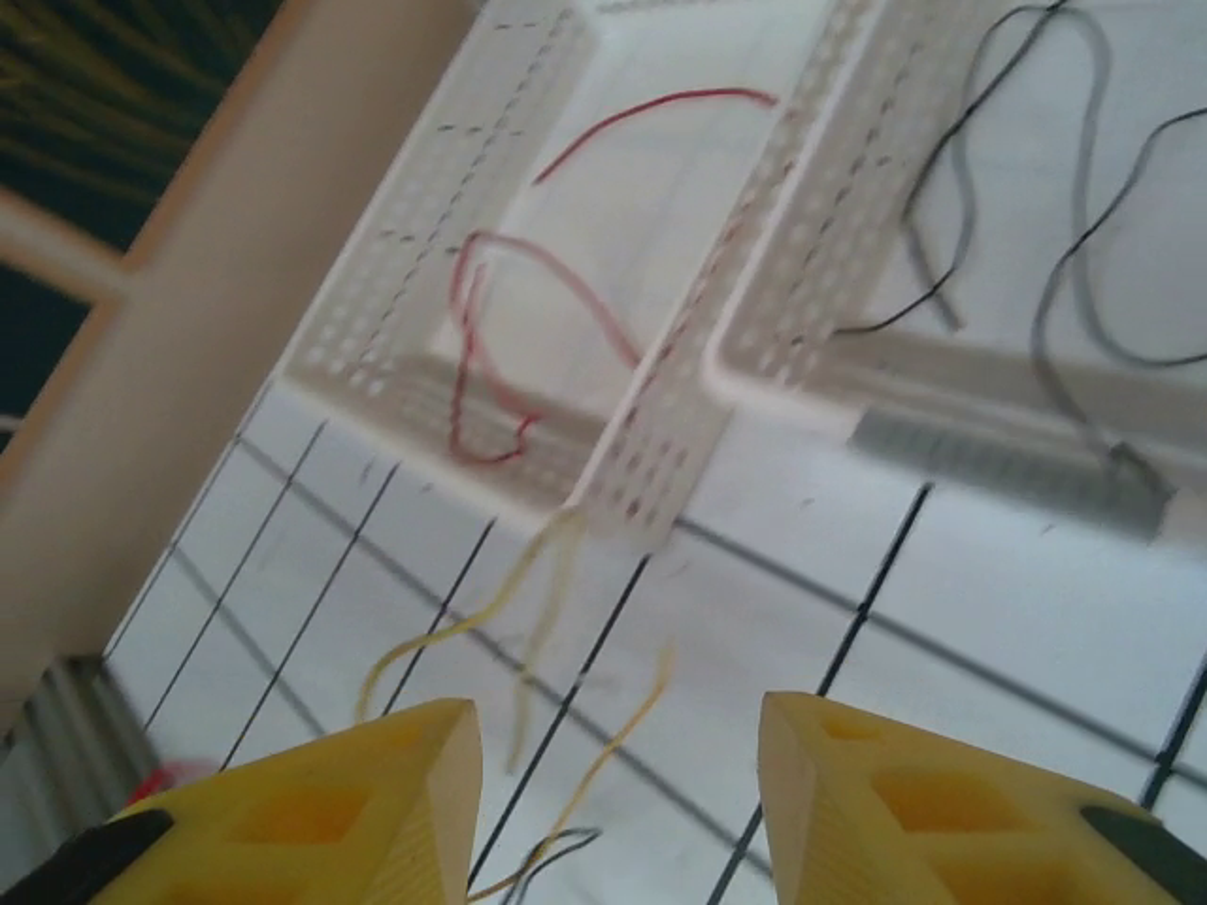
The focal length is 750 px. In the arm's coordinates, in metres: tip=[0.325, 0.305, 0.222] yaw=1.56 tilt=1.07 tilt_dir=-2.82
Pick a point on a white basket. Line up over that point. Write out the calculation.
White basket: at (655, 212)
Going straight down, the gripper lands at: (944, 820)
Offset right in the image ≈ -0.081 m
Offset up in the image ≈ 0.317 m
Image right, in the arm's axes = (cos(yaw), sin(yaw)) = (cos(1.56), sin(1.56)) = (0.011, 1.000)
Image up, in the arm's axes = (-sin(yaw), cos(yaw)) = (-1.000, 0.011)
Move = offset right · image right + offset up · image up = -0.081 · (0.011, 1.000) + 0.317 · (-1.000, 0.011) = (-0.318, -0.078) m
Goal = tip + move = (0.325, 0.305) + (-0.318, -0.078) = (0.007, 0.227) m
Length of the move = √((-0.318)² + (-0.078)²) = 0.327 m
Lined up before the move (within 0.02 m)? 0.327 ≥ 0.02, so no
